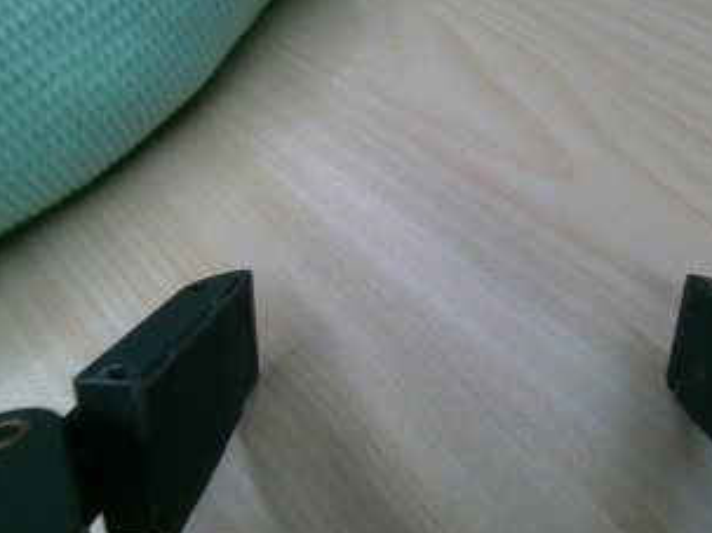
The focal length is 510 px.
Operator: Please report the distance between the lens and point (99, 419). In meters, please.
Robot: About 0.060 m.
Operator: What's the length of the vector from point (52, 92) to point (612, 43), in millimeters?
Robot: About 143 mm.
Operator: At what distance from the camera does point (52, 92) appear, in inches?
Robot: About 4.4 in.
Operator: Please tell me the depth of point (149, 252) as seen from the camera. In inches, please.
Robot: About 4.8 in.
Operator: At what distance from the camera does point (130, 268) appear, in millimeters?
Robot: About 121 mm.
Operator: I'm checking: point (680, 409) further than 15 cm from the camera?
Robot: Nope.
